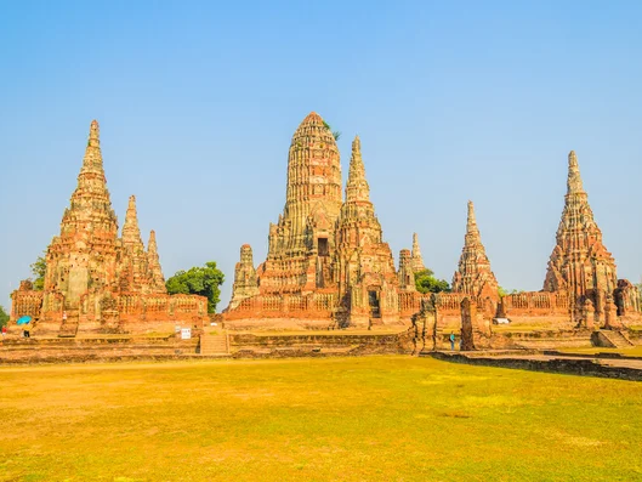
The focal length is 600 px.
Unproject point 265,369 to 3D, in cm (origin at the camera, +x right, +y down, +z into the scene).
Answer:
(-182, 419, 1952)

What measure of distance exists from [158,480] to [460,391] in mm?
7885

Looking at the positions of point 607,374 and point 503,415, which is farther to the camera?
point 607,374

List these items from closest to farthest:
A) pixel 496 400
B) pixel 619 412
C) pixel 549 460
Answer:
1. pixel 549 460
2. pixel 619 412
3. pixel 496 400

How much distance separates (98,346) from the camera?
28.3 metres

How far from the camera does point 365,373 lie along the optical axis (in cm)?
1734

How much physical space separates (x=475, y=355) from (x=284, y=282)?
38.7 m

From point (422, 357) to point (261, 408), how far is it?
13.7 meters

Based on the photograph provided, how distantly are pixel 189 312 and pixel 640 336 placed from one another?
30000 mm

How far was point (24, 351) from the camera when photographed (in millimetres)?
26490

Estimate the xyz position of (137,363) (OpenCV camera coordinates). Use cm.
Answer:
(-718, 481, 2360)

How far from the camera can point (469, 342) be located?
2546 cm

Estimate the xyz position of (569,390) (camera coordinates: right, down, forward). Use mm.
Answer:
(5225, 3136, 12463)

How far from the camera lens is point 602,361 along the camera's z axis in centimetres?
1679

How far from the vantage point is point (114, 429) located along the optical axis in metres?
9.43

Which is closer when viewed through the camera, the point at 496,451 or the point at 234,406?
the point at 496,451

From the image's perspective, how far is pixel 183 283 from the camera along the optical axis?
7064 centimetres

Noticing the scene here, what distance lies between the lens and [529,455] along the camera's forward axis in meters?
7.17

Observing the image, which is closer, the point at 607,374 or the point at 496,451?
the point at 496,451

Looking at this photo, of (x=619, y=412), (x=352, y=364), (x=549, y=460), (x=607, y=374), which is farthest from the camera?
(x=352, y=364)

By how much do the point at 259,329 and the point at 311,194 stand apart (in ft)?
72.2

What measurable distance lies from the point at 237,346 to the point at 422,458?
23569 millimetres

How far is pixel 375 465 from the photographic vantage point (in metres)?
6.93
